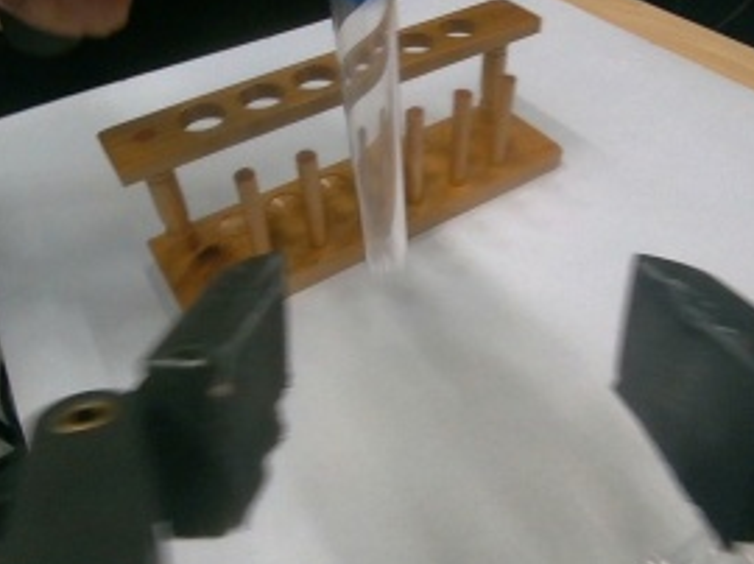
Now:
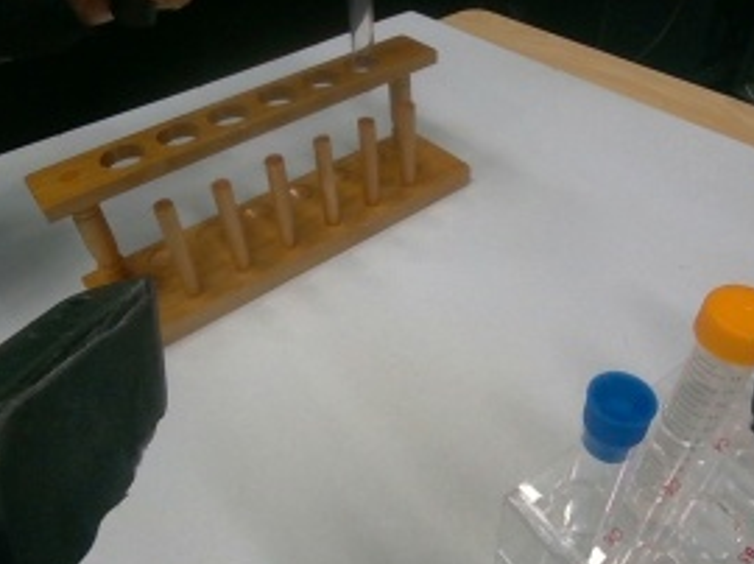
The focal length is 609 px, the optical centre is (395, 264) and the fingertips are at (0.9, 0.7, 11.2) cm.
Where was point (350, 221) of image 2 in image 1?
[432, 201]
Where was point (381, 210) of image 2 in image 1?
[464, 191]
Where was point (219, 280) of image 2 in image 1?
[293, 255]
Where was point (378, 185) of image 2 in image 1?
[466, 164]
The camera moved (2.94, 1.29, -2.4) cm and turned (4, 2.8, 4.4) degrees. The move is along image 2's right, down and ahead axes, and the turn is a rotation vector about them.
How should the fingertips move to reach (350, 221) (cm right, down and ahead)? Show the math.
In image 1: (432, 201)
Lens distortion: small
With the camera's turn undone = (432, 201) rotated by (-4, -2.8, -4.4) degrees = (399, 242)
Disparity in x = 399 - 350 = 49 px
Pixels from centre = 399 - 395 = 4 px
Depth = (focal length * move right - pixels from centre * move ahead) / disparity = (609 * 2.94 - 4 * (-2.4)) / 49 = (1790.46 - (-9.6)) / 49 = 1800.06 / 49 = 36.7 cm
Right of the camera = (x - centre x) * depth / focal length = (350 - 395) * 36.7 / 609 = -2.7 cm
Down from the camera = (y - centre y) * depth / focal length = (221 - 264) * 36.7 / 609 = -2.6 cm
From the fingertips = (right, down, depth) - fingertips = (-2.7, -2.6, 36.7) - (0.9, 0.7, 11.2) = (-3.6, -3.3, 25.5) cm
If I closed now, would that point be between the fingertips? no
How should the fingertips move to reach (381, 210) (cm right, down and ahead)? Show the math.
In image 1: (464, 191)
Lens distortion: small
With the camera's turn undone = (464, 191) rotated by (-4, -2.8, -4.4) degrees = (430, 230)
Disparity in x = 430 - 381 = 49 px
Pixels from centre = 430 - 395 = 35 px
Depth = (focal length * move right - pixels from centre * move ahead) / disparity = (609 * 2.94 - 35 * (-2.4)) / 49 = (1790.46 - (-84)) / 49 = 1874.46 / 49 = 38.3 cm
Right of the camera = (x - centre x) * depth / focal length = (381 - 395) * 38.3 / 609 = -0.9 cm
Down from the camera = (y - centre y) * depth / focal length = (210 - 264) * 38.3 / 609 = -3.4 cm
From the fingertips = (right, down, depth) - fingertips = (-0.9, -3.4, 38.3) - (0.9, 0.7, 11.2) = (-1.8, -4.1, 27.1) cm
If I closed now, would that point be between the fingertips? no
